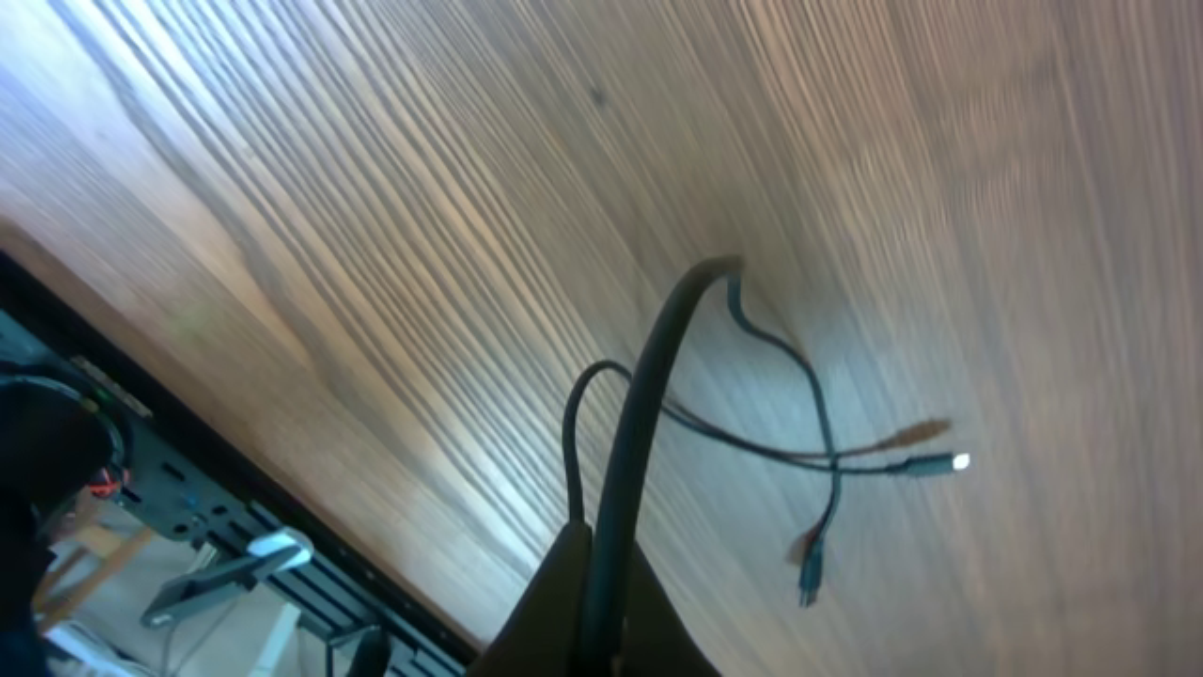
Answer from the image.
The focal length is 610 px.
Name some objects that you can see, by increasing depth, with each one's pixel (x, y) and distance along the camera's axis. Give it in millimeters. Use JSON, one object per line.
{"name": "black cable", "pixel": [673, 410], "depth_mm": 333}
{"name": "black cable", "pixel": [811, 570], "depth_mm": 400}

